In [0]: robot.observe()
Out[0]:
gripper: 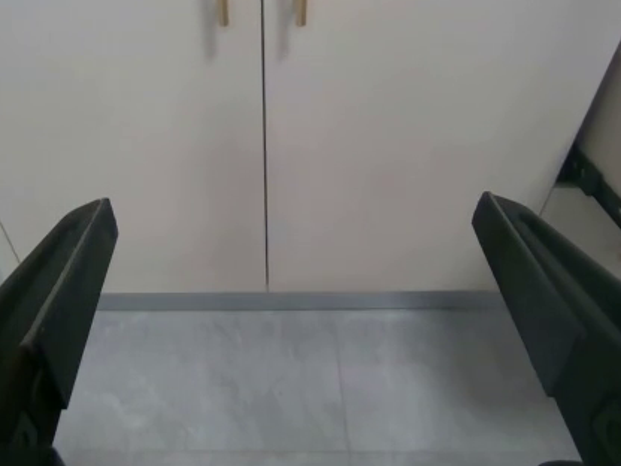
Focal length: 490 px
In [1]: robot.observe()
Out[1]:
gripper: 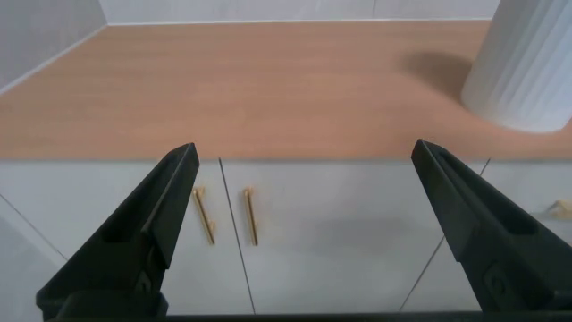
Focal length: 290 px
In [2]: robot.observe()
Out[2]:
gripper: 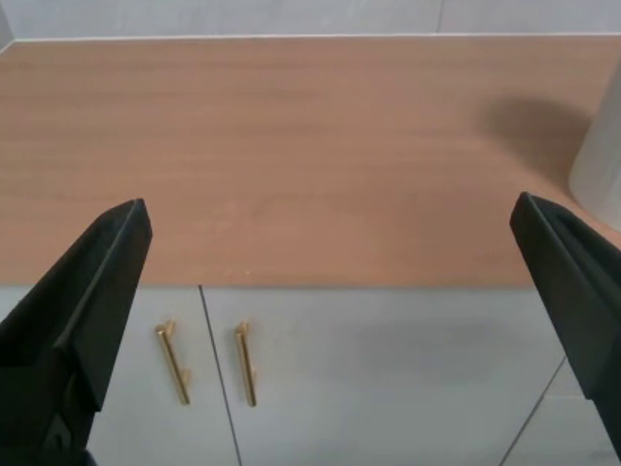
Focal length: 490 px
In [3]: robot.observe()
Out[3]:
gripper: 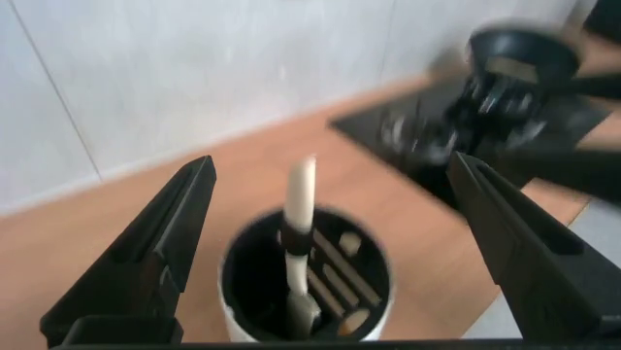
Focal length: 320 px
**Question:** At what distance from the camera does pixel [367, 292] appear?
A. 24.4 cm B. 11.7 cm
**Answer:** A. 24.4 cm

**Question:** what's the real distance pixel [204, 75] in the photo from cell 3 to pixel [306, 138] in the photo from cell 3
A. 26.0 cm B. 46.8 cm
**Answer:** A. 26.0 cm

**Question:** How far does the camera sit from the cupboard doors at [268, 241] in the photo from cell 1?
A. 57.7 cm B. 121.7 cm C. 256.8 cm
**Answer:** A. 57.7 cm

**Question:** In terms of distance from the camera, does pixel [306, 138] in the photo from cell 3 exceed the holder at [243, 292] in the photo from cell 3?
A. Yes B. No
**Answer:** A. Yes

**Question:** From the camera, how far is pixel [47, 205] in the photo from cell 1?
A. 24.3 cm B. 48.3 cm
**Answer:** B. 48.3 cm

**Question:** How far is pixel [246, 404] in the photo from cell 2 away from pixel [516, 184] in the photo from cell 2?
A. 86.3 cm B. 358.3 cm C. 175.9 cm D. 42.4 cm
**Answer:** D. 42.4 cm

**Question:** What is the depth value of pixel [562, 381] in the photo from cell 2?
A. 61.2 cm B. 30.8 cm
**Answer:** A. 61.2 cm

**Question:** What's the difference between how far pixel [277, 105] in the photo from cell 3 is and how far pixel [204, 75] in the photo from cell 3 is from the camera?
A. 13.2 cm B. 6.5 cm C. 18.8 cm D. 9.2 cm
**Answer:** A. 13.2 cm

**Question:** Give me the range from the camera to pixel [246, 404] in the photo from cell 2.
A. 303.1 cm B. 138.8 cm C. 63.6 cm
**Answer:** C. 63.6 cm

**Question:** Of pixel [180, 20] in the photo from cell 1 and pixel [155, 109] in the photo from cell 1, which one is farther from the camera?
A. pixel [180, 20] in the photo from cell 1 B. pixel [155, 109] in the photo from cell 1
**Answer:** A. pixel [180, 20] in the photo from cell 1

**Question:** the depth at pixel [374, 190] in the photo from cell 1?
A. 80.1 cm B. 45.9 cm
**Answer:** B. 45.9 cm

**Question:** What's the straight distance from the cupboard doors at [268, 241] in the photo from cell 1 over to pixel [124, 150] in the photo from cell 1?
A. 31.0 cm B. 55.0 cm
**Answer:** A. 31.0 cm

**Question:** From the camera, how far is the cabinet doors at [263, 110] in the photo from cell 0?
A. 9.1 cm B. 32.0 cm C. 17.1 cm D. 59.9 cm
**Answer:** D. 59.9 cm

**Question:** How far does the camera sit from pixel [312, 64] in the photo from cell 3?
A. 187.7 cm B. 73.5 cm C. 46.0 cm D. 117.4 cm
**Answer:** B. 73.5 cm

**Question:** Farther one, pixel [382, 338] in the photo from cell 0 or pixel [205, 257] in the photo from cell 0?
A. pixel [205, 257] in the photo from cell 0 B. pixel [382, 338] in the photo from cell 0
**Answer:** B. pixel [382, 338] in the photo from cell 0

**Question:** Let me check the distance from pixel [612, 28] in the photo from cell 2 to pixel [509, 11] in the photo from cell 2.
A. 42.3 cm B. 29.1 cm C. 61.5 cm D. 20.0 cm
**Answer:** D. 20.0 cm

